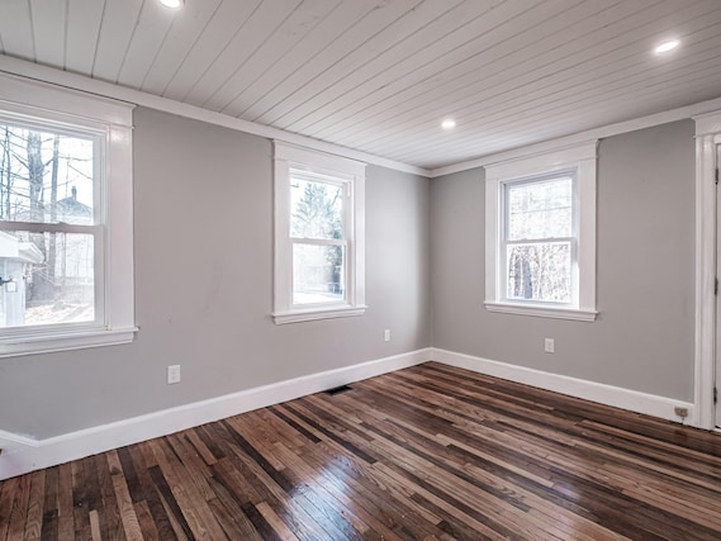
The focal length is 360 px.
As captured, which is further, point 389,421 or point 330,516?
point 389,421

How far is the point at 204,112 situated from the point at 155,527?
2671 mm

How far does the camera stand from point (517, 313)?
380 cm

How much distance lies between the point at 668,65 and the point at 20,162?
396 centimetres

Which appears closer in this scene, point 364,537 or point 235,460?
point 364,537

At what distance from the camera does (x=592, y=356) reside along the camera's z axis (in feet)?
10.8

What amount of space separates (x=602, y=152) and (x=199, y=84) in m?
3.31

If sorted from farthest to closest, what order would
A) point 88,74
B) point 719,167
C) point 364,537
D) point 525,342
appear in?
point 525,342 → point 719,167 → point 88,74 → point 364,537

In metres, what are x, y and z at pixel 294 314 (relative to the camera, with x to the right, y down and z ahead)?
(-0.61, 0.41, 3.32)

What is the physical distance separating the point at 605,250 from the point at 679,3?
2.01m

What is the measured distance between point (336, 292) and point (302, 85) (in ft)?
6.70

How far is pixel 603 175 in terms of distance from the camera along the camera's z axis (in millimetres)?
3218

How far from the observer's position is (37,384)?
2.18m

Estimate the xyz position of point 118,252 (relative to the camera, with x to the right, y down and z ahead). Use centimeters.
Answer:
(-164, -12, 242)

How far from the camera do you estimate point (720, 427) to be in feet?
8.86

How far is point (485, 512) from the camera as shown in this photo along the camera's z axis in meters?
1.82

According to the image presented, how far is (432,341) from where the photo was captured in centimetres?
465

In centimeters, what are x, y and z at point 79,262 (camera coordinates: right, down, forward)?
(-186, -5, 236)

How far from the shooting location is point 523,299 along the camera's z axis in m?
3.87

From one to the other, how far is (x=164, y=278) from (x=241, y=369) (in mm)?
971

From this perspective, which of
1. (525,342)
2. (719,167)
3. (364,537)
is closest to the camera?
(364,537)

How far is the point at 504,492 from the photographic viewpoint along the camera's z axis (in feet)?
6.50

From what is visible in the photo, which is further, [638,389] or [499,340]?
[499,340]
